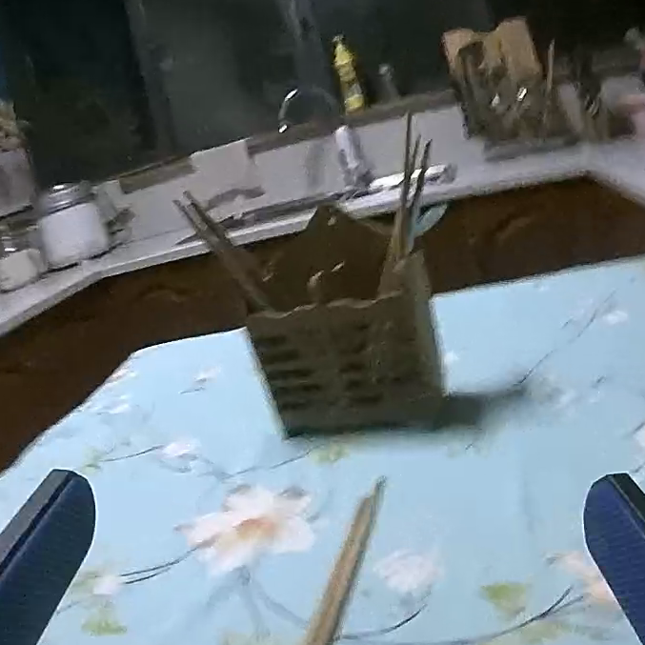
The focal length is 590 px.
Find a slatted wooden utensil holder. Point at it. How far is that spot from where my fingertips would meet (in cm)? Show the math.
Where the fingertips would meet: pixel (341, 467), depth ≈ 12.9 cm
Slatted wooden utensil holder: pixel (336, 363), depth ≈ 47.6 cm
Ahead = object depth - fingertip depth = 47.6 - 12.9 = 34.7 cm
Right of the fingertips ≈ -0.1 cm
Down from the fingertips ≈ 1.1 cm
Distance = √(ahead² + right² + down²) = √(34.7² + (-0.1)² + 1.1²) = 34.7 cm
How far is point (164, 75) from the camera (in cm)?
221.3
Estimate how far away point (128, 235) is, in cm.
225.3
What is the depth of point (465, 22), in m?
1.886
